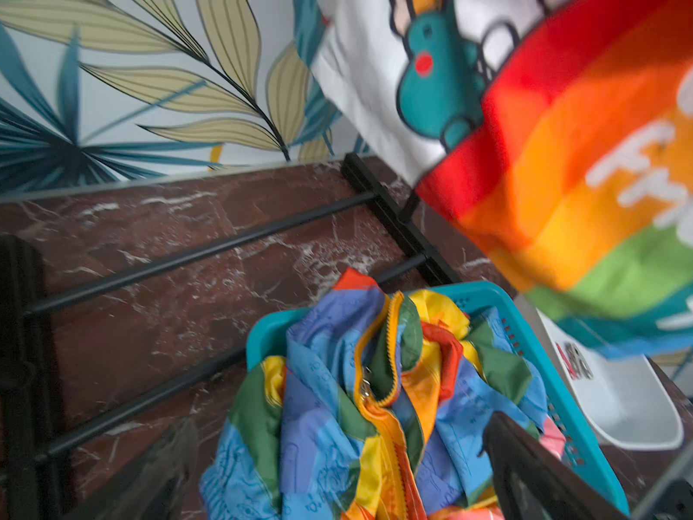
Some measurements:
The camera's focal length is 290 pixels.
<question>What is the depth value of the spot at pixel (x=208, y=318) (cm)?</question>
<answer>Roughly 40.8 centimeters</answer>
<question>Not the pixel distance, the real one: how far is the spot at pixel (x=43, y=68) from the spot at pixel (x=149, y=411) (cm)?</question>
<answer>Roughly 43.6 centimeters</answer>
<question>Depth to the spot at pixel (x=396, y=486), please. [cm]</question>
<answer>Roughly 25.9 centimeters</answer>
<question>How far off is the spot at pixel (x=107, y=93) from whoever took this picture (cm)?</question>
<answer>Roughly 42.3 centimeters</answer>
<question>Distance of the spot at pixel (x=390, y=367) from the lens (cm)?</question>
<answer>Roughly 27.4 centimeters</answer>
<question>What's the camera's distance to the spot at pixel (x=43, y=68) (cm)?</question>
<answer>Roughly 37.3 centimeters</answer>
<question>does the camera sit more than 68 centimeters from the spot at pixel (x=149, y=411)
Answer yes or no.</question>
<answer>No</answer>
<question>Checking: how far is the spot at pixel (x=182, y=394) from my camera right now (cm)?</question>
<answer>Roughly 35.2 centimeters</answer>
